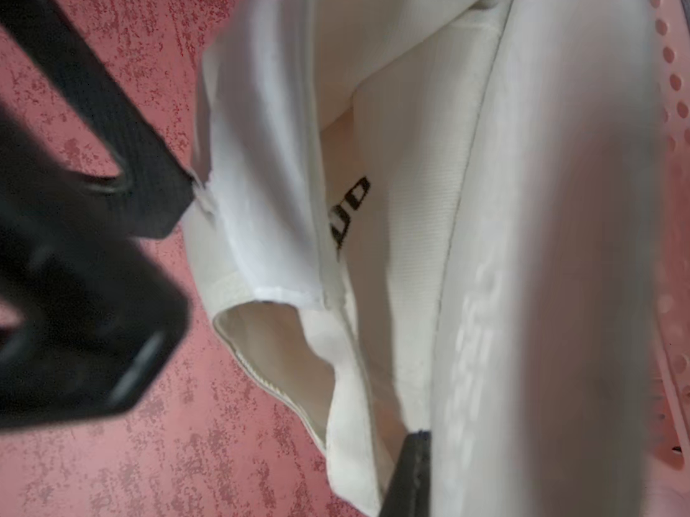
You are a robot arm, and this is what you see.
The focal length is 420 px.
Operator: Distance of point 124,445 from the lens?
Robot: around 53.6 centimeters
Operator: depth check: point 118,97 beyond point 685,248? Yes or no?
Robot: no
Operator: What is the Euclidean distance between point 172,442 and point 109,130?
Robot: around 49.8 centimeters
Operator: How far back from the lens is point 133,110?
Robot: around 10.8 centimeters
